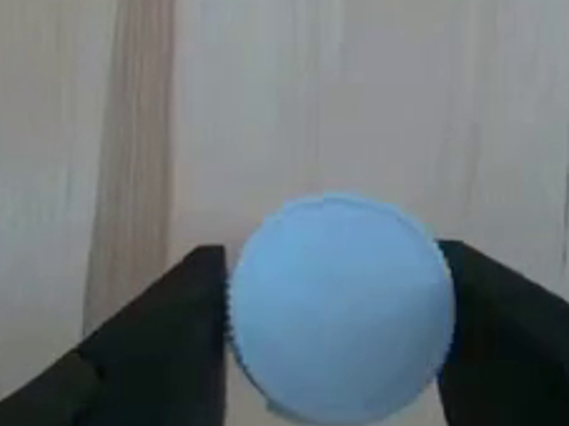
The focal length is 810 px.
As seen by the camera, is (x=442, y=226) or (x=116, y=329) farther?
(x=442, y=226)

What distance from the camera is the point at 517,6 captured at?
162 millimetres

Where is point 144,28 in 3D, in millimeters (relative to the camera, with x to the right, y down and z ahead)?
(-27, -35, 152)

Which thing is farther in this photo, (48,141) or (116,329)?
(48,141)

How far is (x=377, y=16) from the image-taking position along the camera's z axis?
0.519 ft

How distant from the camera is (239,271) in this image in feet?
0.301

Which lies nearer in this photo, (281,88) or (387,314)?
(387,314)

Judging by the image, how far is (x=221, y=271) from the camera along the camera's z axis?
98mm

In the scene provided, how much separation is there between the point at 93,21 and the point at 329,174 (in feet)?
0.175

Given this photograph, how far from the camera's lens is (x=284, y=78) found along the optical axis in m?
0.155

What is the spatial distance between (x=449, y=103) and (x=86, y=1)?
0.239ft

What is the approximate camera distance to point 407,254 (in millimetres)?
93

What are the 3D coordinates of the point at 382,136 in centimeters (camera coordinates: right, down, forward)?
(1.9, -1.5, 15.7)

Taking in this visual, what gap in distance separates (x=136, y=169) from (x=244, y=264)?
64 mm

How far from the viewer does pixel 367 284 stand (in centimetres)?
9.2

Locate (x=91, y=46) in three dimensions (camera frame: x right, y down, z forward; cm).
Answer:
(-3.7, -3.2, 15.0)

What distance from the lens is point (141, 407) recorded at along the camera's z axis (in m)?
0.065

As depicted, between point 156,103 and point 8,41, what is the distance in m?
0.030

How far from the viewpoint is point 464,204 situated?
0.158 m

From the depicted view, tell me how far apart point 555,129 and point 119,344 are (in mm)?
113

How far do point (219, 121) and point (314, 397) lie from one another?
73mm
